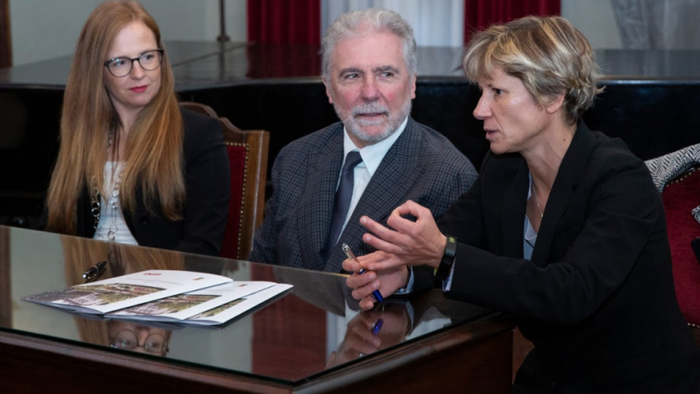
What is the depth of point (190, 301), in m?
2.657
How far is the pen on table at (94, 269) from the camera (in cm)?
287.2
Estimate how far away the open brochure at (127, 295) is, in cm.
273.0
